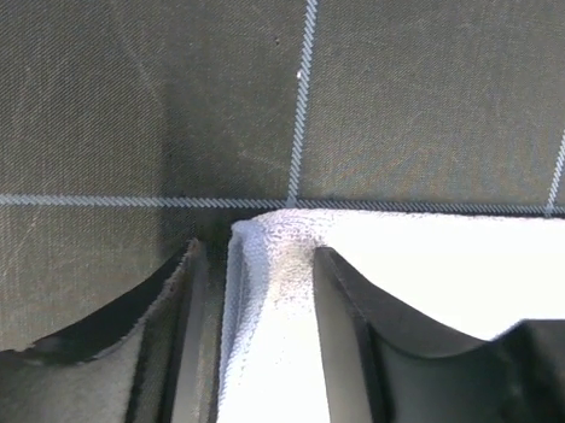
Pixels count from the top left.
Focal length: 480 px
Query: Could you estimate how far the spot at pixel column 57, row 36 is from the camera (cm)? Format: JSON
Result: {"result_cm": 12.5}
Query: Could you estimate how far the spot at pixel column 524, row 54 is from the camera (cm)? Format: JSON
Result: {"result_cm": 16.4}
Query: Could you estimate how far the spot at pixel column 374, row 303 is from the camera (cm)? Format: JSON
Result: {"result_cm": 9.5}
